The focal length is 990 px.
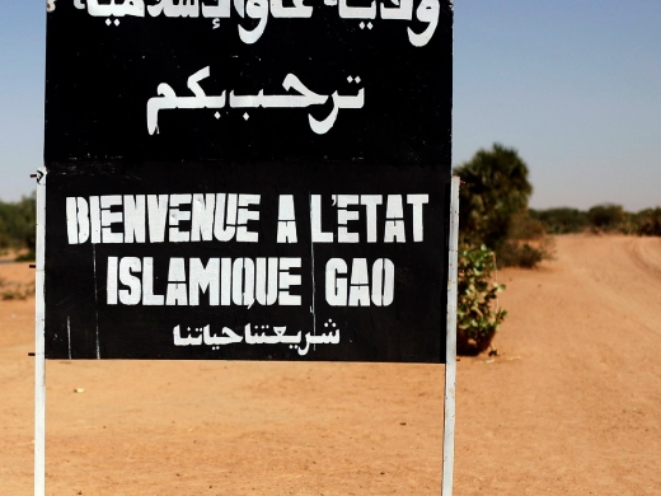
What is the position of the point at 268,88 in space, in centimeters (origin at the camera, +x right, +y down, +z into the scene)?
(-42, -109, 673)

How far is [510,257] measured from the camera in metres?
34.8

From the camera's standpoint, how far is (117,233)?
21.7ft

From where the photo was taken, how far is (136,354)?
6.61 meters

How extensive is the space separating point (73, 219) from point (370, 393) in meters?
7.84

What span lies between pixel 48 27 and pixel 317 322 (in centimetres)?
270

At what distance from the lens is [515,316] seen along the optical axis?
21.4 m

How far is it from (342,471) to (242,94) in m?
4.32

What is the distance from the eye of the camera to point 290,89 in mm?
6742

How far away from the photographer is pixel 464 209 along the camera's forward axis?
120 feet

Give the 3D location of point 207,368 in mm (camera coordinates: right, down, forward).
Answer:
(-1961, 1925, 15656)

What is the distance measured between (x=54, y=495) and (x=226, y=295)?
300 centimetres

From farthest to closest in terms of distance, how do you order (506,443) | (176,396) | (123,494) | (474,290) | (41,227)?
1. (474,290)
2. (176,396)
3. (506,443)
4. (123,494)
5. (41,227)

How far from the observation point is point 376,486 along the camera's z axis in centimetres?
899

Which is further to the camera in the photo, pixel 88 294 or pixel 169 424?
pixel 169 424

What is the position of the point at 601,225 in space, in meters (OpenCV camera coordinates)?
(18.85, -1.54, 72.59)

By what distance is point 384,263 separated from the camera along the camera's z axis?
6.83 meters

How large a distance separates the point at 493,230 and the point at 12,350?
76.2 feet

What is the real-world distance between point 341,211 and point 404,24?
133 cm

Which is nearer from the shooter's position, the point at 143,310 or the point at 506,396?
the point at 143,310

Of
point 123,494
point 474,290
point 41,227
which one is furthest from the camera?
point 474,290

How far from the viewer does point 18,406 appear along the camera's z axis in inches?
487

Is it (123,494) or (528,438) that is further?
(528,438)
